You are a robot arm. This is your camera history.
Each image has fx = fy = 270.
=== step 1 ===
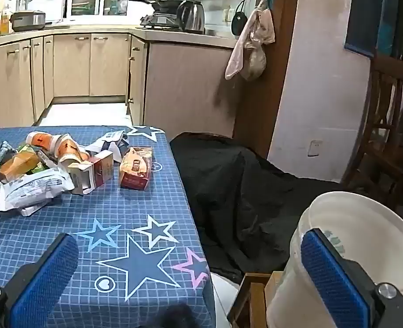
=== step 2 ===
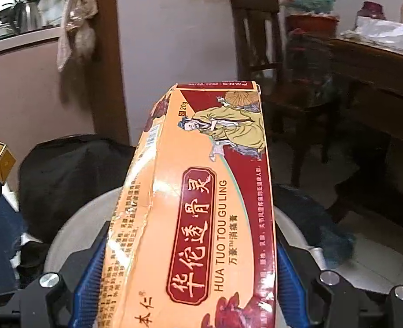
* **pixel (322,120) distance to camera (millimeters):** 1390
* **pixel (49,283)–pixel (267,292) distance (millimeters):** 71
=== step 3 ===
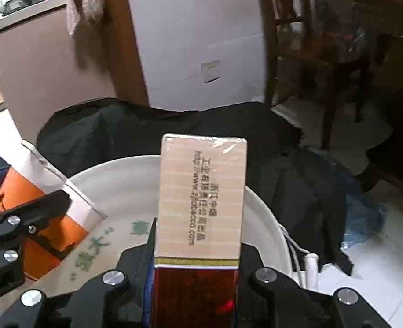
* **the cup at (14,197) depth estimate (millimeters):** 136
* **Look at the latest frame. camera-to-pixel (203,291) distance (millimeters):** 70
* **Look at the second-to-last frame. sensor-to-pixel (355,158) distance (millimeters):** 1320
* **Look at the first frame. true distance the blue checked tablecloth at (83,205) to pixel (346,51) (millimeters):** 1349
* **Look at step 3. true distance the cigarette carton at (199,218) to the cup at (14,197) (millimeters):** 131
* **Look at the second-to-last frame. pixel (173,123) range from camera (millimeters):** 132
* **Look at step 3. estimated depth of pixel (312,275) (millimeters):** 177
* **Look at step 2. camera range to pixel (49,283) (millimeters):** 67
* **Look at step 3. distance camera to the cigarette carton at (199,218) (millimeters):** 70
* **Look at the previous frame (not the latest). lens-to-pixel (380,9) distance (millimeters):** 1065
